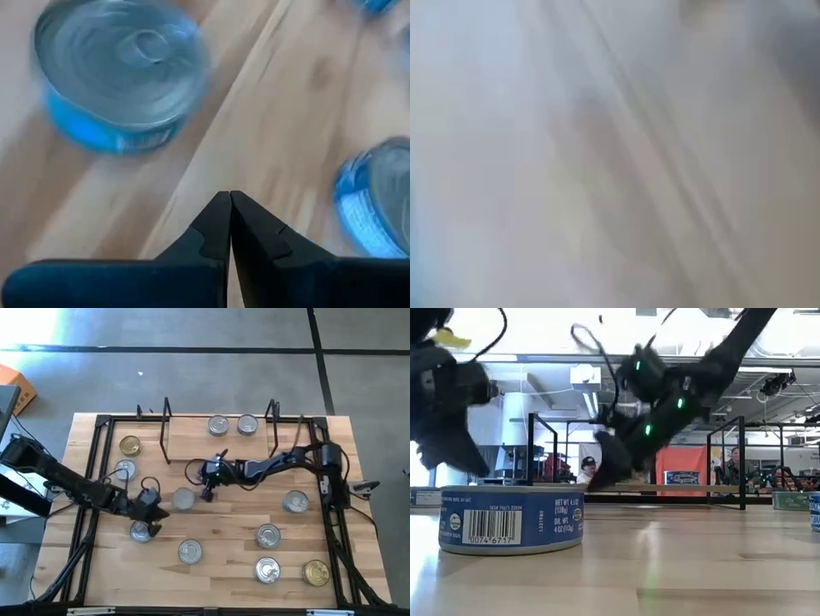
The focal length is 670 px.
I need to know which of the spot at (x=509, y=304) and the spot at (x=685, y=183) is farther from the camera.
the spot at (x=685, y=183)
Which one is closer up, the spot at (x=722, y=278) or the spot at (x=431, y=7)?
the spot at (x=722, y=278)
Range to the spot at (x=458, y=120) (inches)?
6.9 in
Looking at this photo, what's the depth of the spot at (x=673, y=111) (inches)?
7.1 in
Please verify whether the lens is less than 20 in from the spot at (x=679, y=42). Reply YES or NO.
YES
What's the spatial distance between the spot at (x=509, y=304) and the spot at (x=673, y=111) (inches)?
2.7 in
